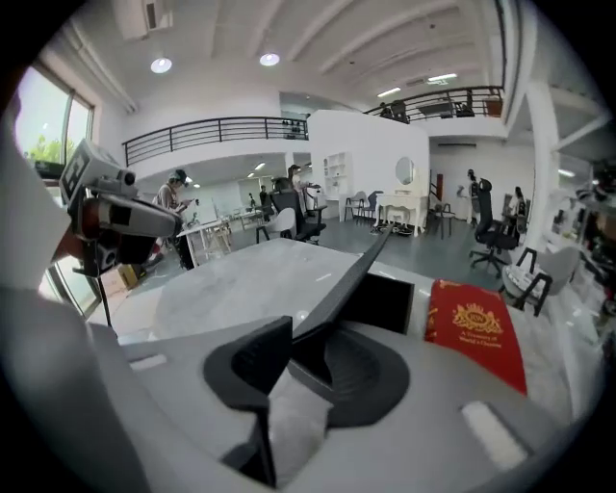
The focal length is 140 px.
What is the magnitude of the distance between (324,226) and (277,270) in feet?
5.53

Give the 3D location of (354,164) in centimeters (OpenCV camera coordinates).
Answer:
(129.1, -231.2, 367.0)

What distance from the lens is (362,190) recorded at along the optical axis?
3.76m

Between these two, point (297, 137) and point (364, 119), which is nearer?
point (364, 119)

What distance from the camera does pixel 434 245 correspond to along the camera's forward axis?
2098mm

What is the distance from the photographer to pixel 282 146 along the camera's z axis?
4.55m

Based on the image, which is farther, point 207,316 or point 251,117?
point 251,117

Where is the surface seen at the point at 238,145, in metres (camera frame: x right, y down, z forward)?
(-2.238, -3.168, 3.772)

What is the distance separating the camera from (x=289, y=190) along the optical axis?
1588mm

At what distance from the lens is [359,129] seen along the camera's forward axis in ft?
10.15

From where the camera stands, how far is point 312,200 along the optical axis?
4789 mm

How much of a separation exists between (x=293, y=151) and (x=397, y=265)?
16.935 ft

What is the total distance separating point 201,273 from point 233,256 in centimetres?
17.6

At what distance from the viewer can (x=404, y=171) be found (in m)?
2.64

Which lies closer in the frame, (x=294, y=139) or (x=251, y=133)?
(x=251, y=133)

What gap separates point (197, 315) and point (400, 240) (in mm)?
2968

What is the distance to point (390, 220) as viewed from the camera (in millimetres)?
3241

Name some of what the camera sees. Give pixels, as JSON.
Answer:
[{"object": "black lid", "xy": [353, 268]}, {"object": "red box", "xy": [476, 327]}]
